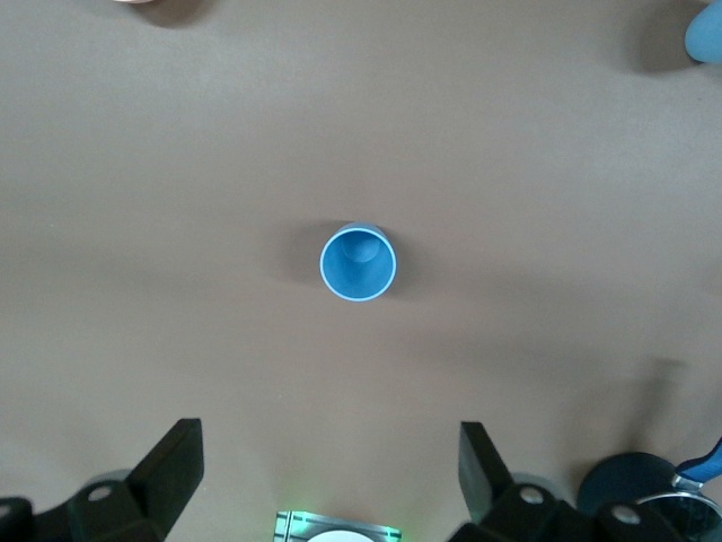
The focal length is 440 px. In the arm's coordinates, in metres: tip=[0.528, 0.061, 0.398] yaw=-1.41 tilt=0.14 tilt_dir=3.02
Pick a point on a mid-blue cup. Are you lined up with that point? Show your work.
Mid-blue cup: pixel (358, 262)
Going straight down, the gripper lands at: (364, 242)
Offset right in the picture: about -0.008 m
Offset up in the picture: about -0.025 m
Picture right, in the arm's axes = (cos(yaw), sin(yaw)) = (cos(-1.41), sin(-1.41)) = (0.160, -0.987)
Picture up, in the arm's axes = (-sin(yaw), cos(yaw)) = (0.987, 0.160)
Move = offset right * picture right + offset up * picture up = -0.008 * (0.160, -0.987) + (-0.025) * (0.987, 0.160) = (-0.026, 0.004) m
Goal = tip + move = (0.528, 0.061) + (-0.026, 0.004) = (0.502, 0.065) m
Distance to move = sqrt((-0.026)^2 + 0.004^2) = 0.026 m
Lined up (within 0.02 m)? 0.026 >= 0.02, so no
